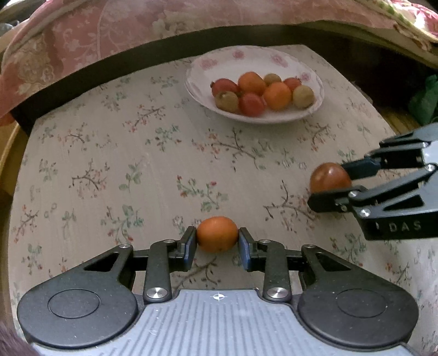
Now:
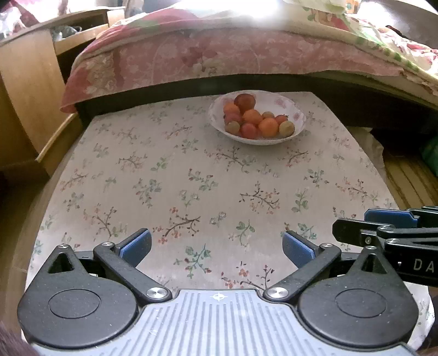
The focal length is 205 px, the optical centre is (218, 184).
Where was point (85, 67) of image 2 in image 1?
[13, 62]
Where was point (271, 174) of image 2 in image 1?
[296, 165]
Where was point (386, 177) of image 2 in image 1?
hidden
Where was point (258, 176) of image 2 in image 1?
[280, 172]
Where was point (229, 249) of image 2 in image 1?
hidden
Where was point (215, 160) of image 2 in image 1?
[212, 155]
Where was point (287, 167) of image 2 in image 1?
[313, 151]
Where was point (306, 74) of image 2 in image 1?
[298, 24]
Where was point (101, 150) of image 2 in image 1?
[47, 169]
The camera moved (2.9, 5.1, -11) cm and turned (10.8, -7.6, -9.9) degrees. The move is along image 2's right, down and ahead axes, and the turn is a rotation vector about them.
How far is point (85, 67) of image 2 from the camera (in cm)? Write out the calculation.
Match in image 1: (13, 62)
Lens distortion: too large to triangulate
Depth ≈ 36.0 cm
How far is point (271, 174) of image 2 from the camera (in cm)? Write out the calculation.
Match in image 1: (296, 165)
Lens distortion: too large to triangulate
Depth ≈ 30.4 cm
